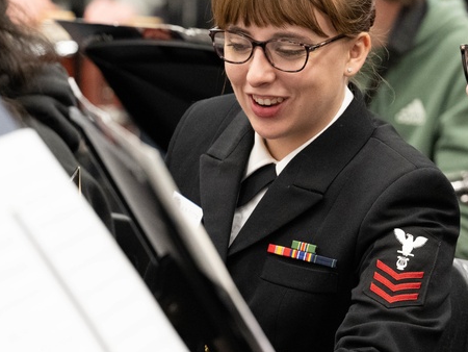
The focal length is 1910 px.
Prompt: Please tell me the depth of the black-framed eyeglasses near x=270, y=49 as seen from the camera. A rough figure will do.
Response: about 2.0 meters

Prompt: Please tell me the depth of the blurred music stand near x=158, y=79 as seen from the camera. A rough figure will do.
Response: about 2.5 meters

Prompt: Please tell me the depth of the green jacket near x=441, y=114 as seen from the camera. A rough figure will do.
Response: about 2.9 meters

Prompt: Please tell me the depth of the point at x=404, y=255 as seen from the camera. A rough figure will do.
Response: about 1.9 meters

